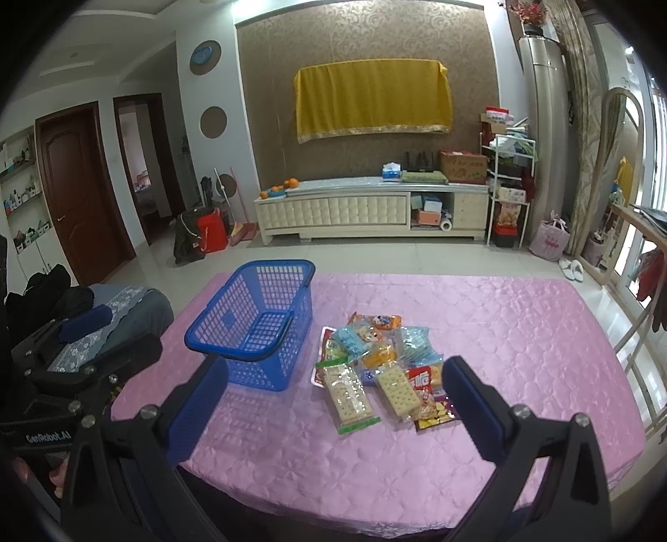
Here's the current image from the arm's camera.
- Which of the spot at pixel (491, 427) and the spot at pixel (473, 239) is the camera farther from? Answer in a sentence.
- That's the spot at pixel (473, 239).
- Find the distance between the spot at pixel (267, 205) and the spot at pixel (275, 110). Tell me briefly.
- roughly 0.82 meters
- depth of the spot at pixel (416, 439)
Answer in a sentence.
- That's 0.31 meters.
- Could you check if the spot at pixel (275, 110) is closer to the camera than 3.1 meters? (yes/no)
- yes
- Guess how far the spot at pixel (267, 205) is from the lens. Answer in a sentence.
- The depth is 1.80 meters.
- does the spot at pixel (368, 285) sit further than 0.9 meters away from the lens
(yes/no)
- no
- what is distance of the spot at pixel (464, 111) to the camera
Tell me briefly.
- Roughly 1.42 meters.
